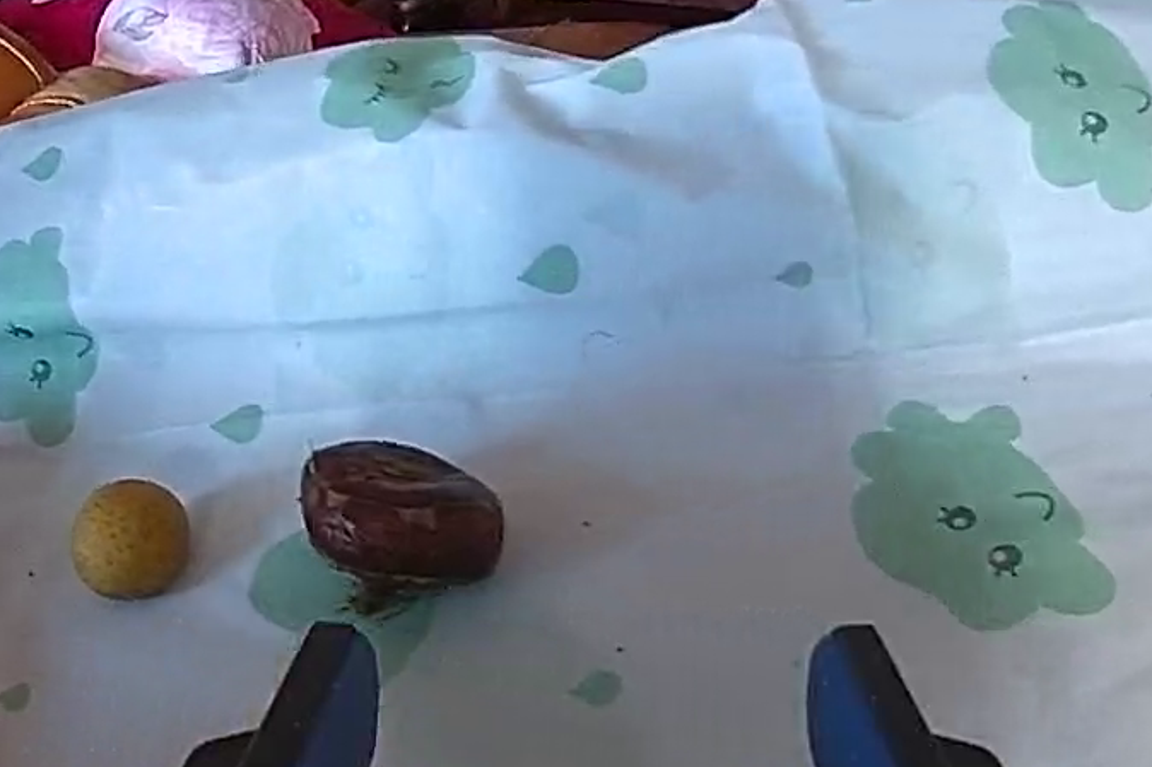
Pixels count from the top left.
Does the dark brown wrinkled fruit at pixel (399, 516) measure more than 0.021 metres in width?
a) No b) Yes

b) Yes

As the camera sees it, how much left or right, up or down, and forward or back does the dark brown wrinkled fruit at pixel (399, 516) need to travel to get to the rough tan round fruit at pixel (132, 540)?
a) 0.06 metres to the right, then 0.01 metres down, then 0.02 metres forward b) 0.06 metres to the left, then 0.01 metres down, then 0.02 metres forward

b) 0.06 metres to the left, then 0.01 metres down, then 0.02 metres forward

